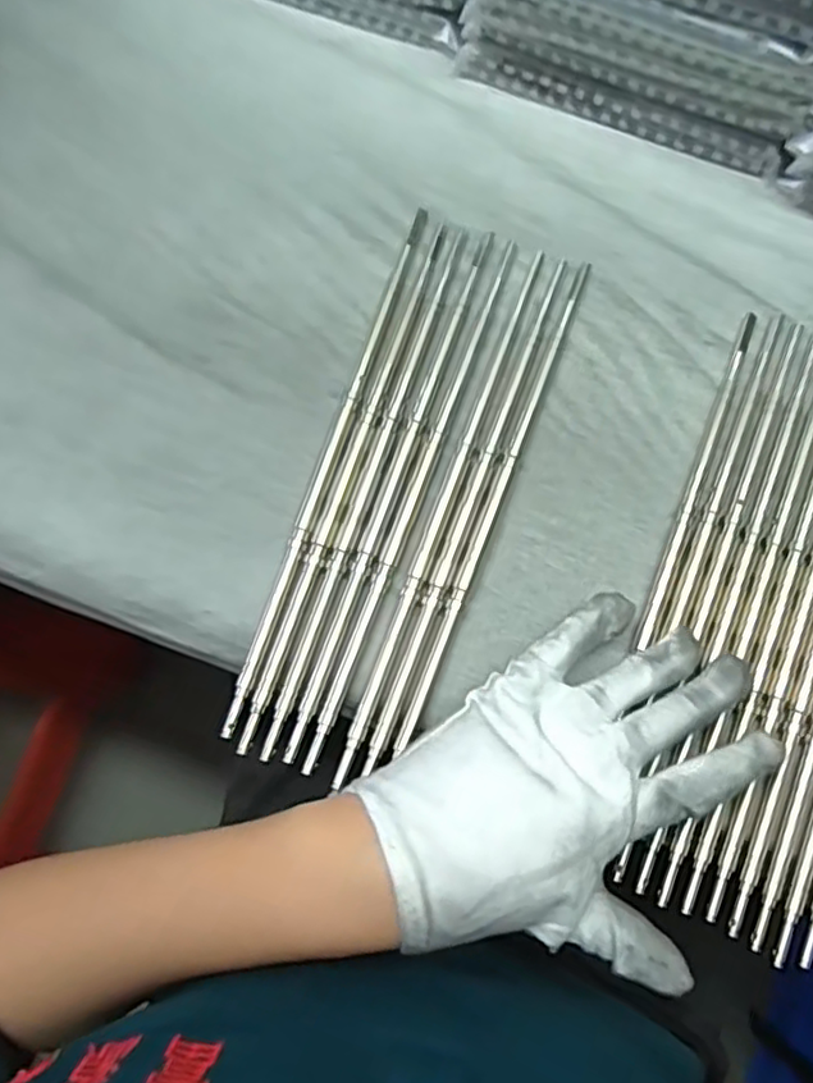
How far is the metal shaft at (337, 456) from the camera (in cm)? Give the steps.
Edge pixels: (426, 215), (230, 738)
Actual size ~ 25.0 cm
Size in the image = sqrt((426 - 230)**2 + (738 - 215)**2) = 559 px
Focal length ~ 770 px
Depth = focal length * actual size / size in the image = 770 * 25.0 / 559 = 34.4 cm
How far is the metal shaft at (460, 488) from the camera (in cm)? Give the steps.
Edge pixels: (562, 261), (362, 776)
Actual size ~ 24.5 cm
Size in the image = sqrt((562 - 362)**2 + (776 - 261)**2) = 552 px
Depth = focal length * actual size / size in the image = 770 * 24.5 / 552 = 34.2 cm
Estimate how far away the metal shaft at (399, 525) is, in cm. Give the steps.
Edge pixels: (510, 244), (305, 776)
Actual size ~ 25.5 cm
Size in the image = sqrt((510 - 305)**2 + (776 - 244)**2) = 570 px
Depth = focal length * actual size / size in the image = 770 * 25.5 / 570 = 34.4 cm
